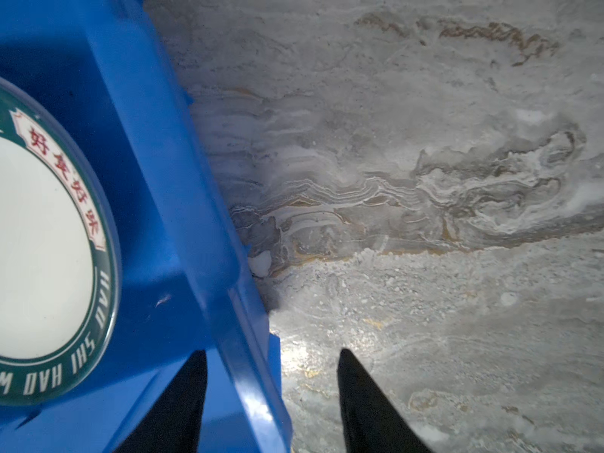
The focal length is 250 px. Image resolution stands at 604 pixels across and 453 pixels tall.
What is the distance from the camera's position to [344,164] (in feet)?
0.584

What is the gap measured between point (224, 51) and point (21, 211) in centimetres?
16.0

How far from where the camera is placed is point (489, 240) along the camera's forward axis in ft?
0.630

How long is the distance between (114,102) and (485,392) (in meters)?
0.284

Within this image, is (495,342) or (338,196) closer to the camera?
(338,196)

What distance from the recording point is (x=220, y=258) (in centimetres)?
8.4

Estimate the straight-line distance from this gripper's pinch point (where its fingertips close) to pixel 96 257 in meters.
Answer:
0.112

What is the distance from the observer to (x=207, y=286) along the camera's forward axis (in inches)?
3.34

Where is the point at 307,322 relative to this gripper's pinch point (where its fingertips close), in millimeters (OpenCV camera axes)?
(16, 19, 100)

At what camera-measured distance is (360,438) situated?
81 mm

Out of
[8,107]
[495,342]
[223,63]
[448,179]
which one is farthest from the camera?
[495,342]

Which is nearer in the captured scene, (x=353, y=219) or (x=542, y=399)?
(x=353, y=219)

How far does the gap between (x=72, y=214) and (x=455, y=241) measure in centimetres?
24.6

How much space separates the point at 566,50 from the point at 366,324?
206 millimetres

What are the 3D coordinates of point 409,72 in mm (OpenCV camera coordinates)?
(68, -94, 171)

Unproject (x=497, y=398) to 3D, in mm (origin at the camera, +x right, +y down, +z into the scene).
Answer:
(144, 120, 212)

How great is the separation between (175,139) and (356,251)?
0.468 feet

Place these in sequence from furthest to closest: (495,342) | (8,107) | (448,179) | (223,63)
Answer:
(495,342), (448,179), (223,63), (8,107)

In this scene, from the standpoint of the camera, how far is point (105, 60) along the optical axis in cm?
7.2

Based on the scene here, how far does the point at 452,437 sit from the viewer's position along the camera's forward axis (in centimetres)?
21.6

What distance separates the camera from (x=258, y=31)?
16.1cm

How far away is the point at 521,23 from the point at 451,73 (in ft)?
0.153

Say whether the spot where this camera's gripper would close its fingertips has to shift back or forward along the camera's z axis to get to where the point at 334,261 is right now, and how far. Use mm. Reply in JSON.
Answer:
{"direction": "forward", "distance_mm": 94}

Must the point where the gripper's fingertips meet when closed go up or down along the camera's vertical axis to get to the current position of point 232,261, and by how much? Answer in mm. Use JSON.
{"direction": "up", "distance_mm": 37}

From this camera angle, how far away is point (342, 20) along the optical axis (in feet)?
0.537

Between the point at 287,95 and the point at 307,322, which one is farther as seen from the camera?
the point at 307,322

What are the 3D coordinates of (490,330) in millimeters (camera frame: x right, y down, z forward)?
(134, 70, 203)
